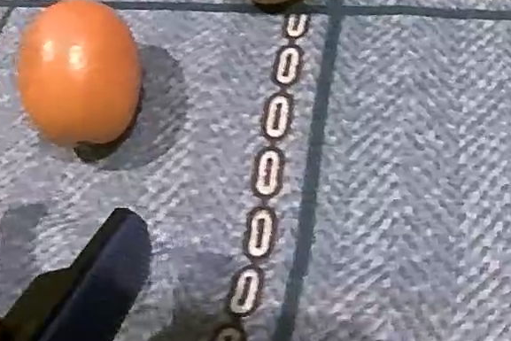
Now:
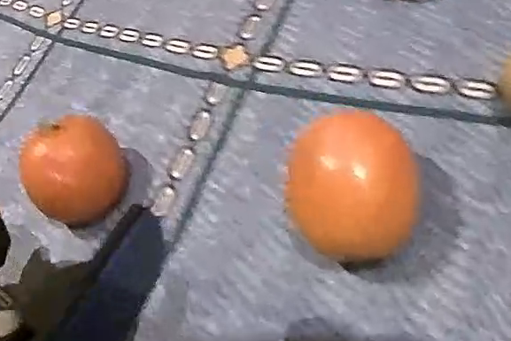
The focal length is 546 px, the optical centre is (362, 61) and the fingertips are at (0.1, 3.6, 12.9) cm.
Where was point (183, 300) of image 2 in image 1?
out of view
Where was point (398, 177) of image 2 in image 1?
[113, 62]
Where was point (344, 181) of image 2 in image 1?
[61, 69]
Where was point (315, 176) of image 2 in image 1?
[38, 68]
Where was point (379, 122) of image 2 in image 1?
[104, 14]
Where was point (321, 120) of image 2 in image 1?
[45, 10]
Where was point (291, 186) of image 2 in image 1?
[23, 82]
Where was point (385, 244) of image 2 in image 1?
[103, 128]
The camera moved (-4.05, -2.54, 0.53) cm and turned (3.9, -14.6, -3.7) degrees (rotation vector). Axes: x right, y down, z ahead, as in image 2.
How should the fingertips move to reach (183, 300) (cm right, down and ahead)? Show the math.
Same point in image 1: out of view, so can't triangulate
Estimated depth ≈ 15.0 cm
Right of the camera ≈ -5.5 cm
Down from the camera ≈ 7.4 cm
Offset = (right, down, depth) - fingertips = (-5.5, 7.4, 15.0) - (0.1, 3.6, 12.9) = (-5.6, 3.8, 2.1) cm
Between the fingers? no
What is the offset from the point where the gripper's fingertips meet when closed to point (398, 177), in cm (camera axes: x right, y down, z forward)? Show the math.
Same point in image 1: (113, 62)
Lens distortion: too large to triangulate
Estimated depth ≈ 13.8 cm
Right of the camera = (x - centre x) × depth / focal length = (398 - 362) × 13.8 / 546 = 0.9 cm
Down from the camera = (y - centre y) × depth / focal length = (177 - 61) × 13.8 / 546 = 2.9 cm
Offset = (right, down, depth) - fingertips = (0.9, 2.9, 13.8) - (0.1, 3.6, 12.9) = (0.8, -0.7, 0.9) cm
Between the fingers? maybe
